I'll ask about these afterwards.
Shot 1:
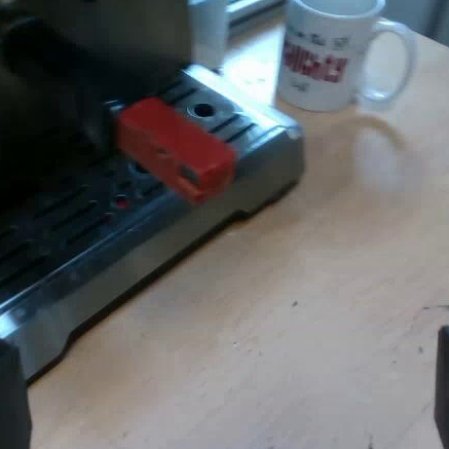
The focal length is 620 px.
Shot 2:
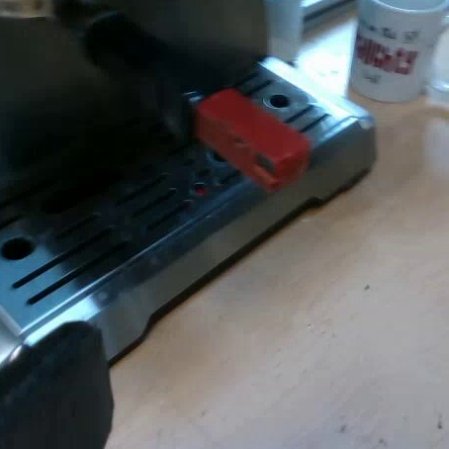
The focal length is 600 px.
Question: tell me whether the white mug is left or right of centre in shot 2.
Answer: Right

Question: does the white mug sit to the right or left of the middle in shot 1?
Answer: Right

